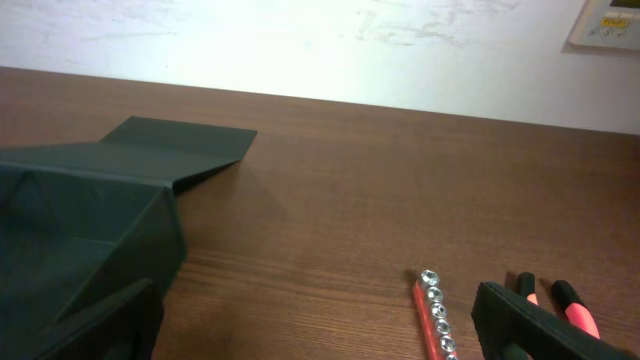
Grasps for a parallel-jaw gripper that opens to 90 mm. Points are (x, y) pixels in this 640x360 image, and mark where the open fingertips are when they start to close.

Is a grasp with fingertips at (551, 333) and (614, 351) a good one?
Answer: No

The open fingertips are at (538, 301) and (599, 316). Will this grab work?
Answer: Yes

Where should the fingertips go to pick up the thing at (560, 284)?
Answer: [[538, 302], [601, 319]]

